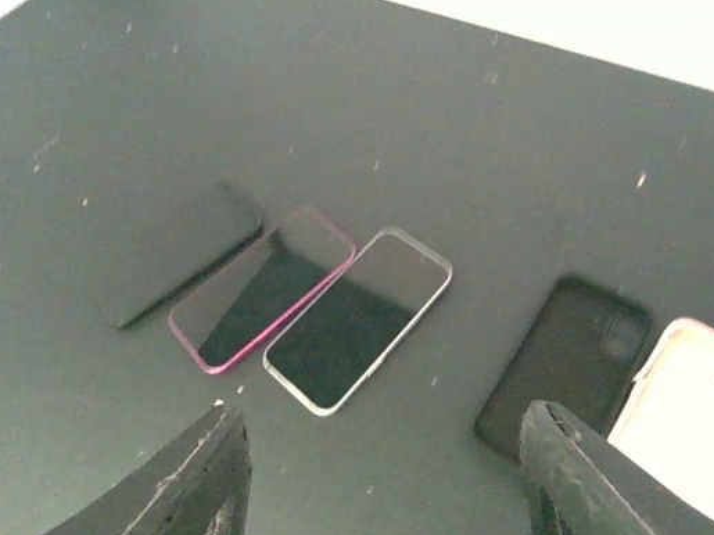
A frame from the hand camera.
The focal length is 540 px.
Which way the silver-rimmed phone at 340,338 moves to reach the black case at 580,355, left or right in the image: right.
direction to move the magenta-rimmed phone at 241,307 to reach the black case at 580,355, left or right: right
